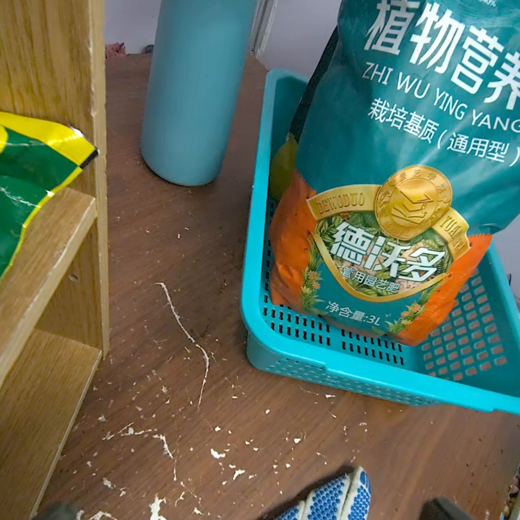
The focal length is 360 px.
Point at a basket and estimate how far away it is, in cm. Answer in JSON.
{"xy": [472, 366], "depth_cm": 34.8}
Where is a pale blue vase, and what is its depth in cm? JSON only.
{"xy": [203, 32], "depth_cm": 31.4}
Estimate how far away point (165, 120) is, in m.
0.374
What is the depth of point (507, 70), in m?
0.232
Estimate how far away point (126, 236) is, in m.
0.375
